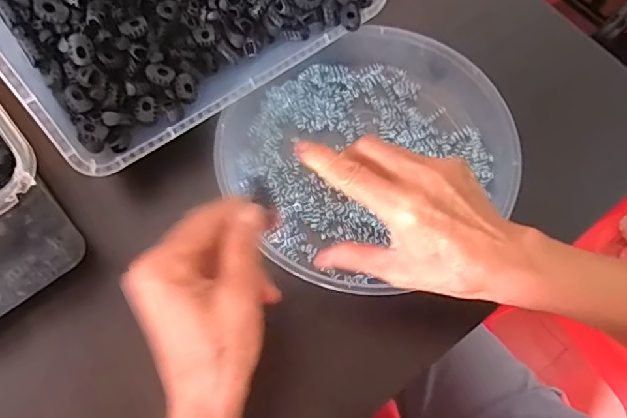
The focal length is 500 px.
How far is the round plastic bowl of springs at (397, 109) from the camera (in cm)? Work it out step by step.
Opposite edges: (261, 244), (492, 81)
Real size ≈ 23.2 cm
Size in pixels = √((492 - 261)² + (244 - 81)²) = 283 px
Depth = focal length · real size / size in pixels = 500 · 23.2 / 283 = 41.0 cm
